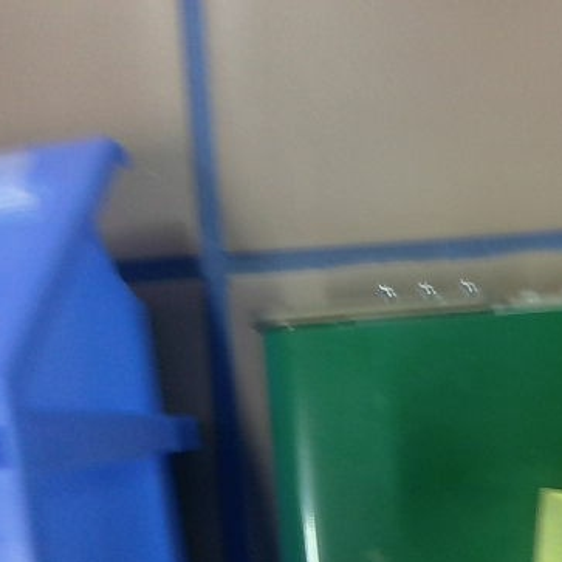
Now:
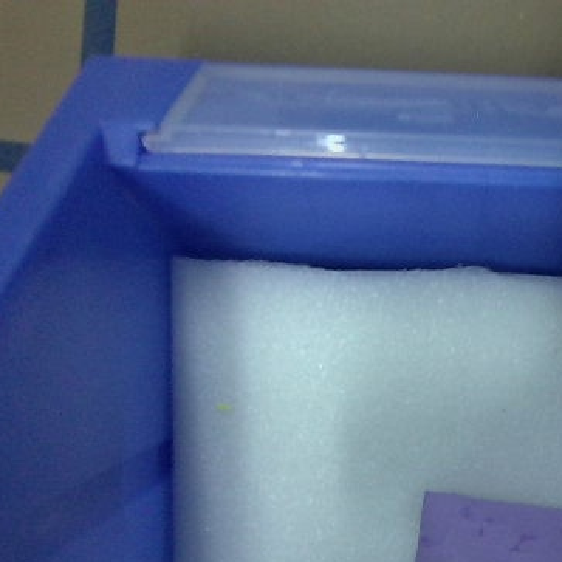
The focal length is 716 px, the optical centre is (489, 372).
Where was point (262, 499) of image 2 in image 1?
out of view
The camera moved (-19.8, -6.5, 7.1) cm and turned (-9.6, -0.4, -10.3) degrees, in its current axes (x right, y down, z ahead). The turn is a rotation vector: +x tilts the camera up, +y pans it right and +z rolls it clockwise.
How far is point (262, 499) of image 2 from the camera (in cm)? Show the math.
Same point in image 1: out of view, so can't triangulate
Estimated depth ~ 21.6 cm
